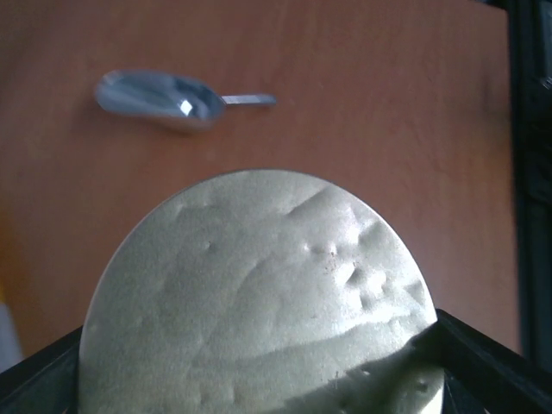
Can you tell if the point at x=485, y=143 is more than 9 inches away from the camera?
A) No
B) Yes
B

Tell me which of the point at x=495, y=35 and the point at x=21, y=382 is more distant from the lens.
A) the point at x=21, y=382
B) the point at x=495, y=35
B

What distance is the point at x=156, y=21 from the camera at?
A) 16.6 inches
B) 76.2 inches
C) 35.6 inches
A

